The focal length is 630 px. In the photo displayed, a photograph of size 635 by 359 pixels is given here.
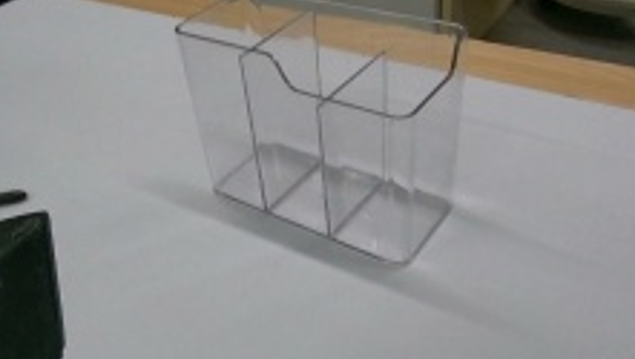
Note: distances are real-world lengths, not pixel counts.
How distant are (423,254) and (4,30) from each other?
0.482 meters

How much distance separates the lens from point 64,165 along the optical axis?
15.63 inches

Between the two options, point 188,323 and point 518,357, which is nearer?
point 518,357

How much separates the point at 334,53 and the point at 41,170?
206 mm

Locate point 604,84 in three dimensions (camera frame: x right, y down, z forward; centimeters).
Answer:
(20.8, -6.8, 46.0)

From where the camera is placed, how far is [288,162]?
1.003ft

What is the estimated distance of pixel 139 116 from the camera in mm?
438

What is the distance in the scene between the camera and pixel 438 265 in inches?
11.92

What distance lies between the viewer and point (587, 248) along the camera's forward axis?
30.5 cm

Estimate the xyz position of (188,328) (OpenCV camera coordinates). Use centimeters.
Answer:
(-5.9, 6.8, 28.2)

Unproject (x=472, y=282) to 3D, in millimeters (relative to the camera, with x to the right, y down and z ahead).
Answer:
(72, 48, 292)

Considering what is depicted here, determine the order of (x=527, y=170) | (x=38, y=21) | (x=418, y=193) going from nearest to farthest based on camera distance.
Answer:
(x=418, y=193)
(x=527, y=170)
(x=38, y=21)

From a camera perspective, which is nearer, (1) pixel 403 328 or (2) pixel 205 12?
(1) pixel 403 328

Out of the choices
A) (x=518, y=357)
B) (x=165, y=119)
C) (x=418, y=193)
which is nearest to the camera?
(x=518, y=357)

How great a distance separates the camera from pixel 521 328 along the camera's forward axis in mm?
269

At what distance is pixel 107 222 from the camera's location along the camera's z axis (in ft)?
1.141

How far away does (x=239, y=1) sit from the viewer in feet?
1.087

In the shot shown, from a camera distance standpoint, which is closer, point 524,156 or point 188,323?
point 188,323

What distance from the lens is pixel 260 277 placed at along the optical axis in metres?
0.305

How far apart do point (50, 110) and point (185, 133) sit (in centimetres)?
11.8

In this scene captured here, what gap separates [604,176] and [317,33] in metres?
0.176

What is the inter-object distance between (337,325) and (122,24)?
40.8 centimetres

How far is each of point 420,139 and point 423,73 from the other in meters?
0.051
